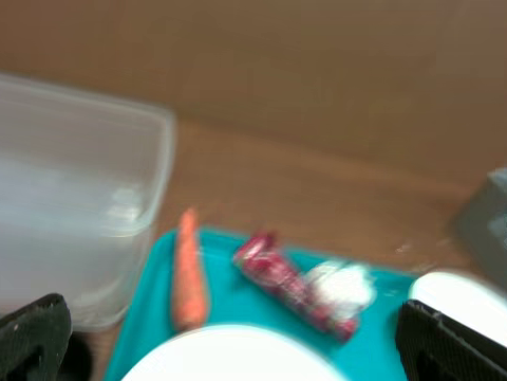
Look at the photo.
fingertips to the carrot under 25 centimetres? Yep.
